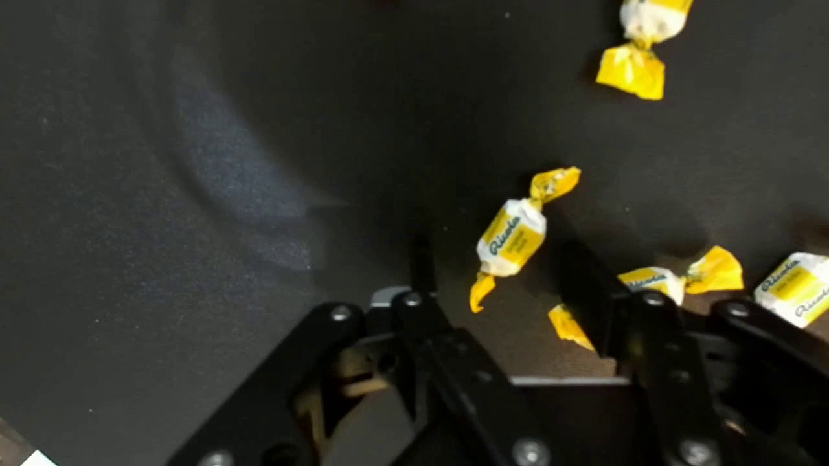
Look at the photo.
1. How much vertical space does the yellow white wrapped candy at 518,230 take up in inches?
0.6 inches
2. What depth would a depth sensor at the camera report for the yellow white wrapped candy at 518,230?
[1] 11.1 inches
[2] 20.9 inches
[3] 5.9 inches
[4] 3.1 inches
[3] 5.9 inches
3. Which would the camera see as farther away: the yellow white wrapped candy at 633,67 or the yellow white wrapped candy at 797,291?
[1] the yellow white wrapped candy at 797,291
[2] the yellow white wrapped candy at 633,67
[1] the yellow white wrapped candy at 797,291
